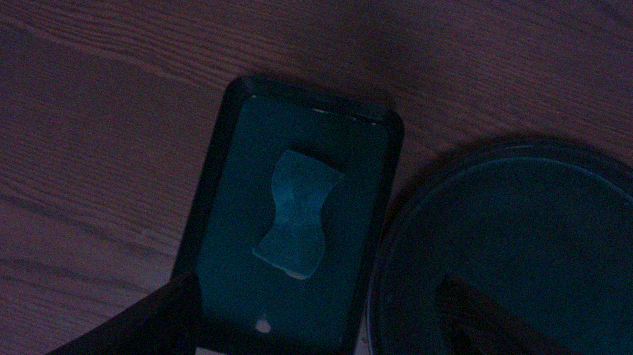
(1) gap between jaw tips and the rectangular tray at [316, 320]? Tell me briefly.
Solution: Distance is 27.1cm.
